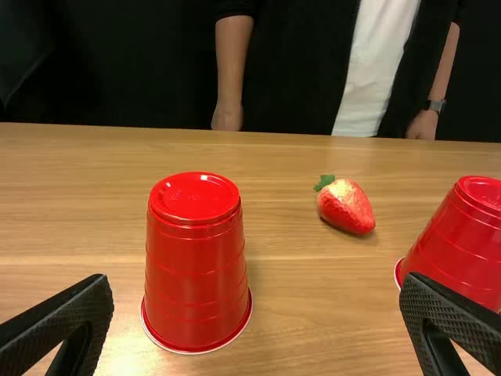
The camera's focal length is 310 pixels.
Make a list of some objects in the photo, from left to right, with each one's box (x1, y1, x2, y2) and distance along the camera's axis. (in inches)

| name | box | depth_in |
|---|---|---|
| red plastic cup | [141, 172, 252, 354] | 8.4 |
| red strawberry | [315, 175, 375, 235] | 13.7 |
| red plastic cup | [395, 176, 501, 313] | 9.4 |

